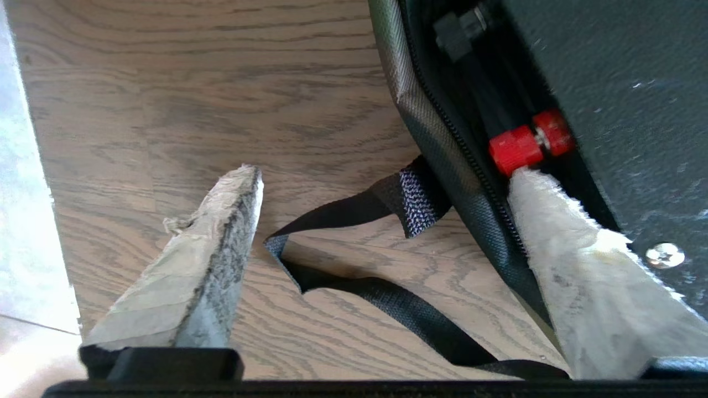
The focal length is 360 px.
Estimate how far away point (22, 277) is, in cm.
40.4
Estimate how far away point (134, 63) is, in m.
0.295
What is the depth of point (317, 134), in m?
0.271
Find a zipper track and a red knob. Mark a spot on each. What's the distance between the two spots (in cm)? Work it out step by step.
Zipper track: pixel (470, 159), depth ≈ 12.2 cm
Red knob: pixel (515, 150), depth ≈ 10.9 cm
Offset in the image plane ≈ 1.0 cm
Depth offset = 12.2 - 10.9 = 1.3 cm
Total distance = √(offset in the image plane² + depth offset²) = √(1.0² + 1.3²) = 1.6 cm
